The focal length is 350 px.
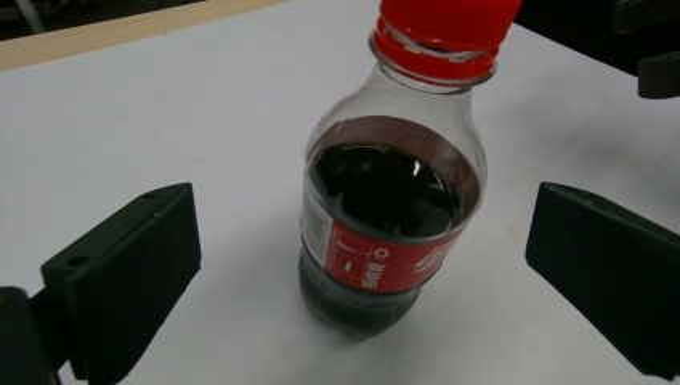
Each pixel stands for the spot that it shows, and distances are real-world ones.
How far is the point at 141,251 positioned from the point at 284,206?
0.535ft

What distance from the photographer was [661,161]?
307 mm

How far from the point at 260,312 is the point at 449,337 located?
0.102 metres

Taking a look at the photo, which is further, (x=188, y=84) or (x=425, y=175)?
(x=188, y=84)

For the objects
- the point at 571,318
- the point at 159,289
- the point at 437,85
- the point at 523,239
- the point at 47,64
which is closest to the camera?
the point at 159,289

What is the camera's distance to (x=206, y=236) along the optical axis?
8.27 inches

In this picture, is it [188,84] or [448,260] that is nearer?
[448,260]

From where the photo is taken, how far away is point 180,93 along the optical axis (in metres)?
0.294

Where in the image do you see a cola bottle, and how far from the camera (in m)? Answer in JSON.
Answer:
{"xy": [390, 201], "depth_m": 0.106}

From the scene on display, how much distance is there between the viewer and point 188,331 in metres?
0.174

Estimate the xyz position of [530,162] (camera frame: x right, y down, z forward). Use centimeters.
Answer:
(15.7, -2.5, 28.6)

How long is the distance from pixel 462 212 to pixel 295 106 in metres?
0.217

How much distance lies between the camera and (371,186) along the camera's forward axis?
0.349 feet

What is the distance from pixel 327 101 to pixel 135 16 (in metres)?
0.278

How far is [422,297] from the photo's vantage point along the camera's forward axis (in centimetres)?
20.0

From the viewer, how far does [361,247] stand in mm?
113

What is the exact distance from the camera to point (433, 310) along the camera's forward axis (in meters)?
0.196

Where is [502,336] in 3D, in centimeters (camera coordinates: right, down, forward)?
(8.9, 7.9, 19.0)
